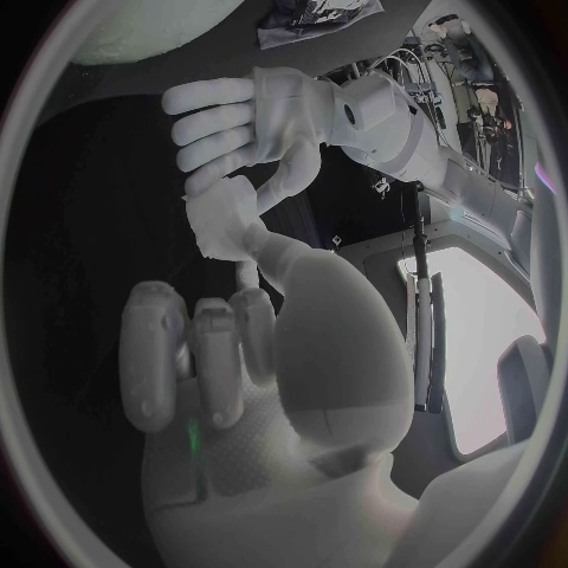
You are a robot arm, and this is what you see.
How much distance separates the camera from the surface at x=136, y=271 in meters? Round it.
It's 0.4 metres away.
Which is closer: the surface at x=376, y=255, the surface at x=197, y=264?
Looks like the surface at x=197, y=264.
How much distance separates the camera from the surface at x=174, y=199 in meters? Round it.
I'd say 0.5 metres.
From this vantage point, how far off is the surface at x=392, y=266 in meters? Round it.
Depth: 1.9 metres.
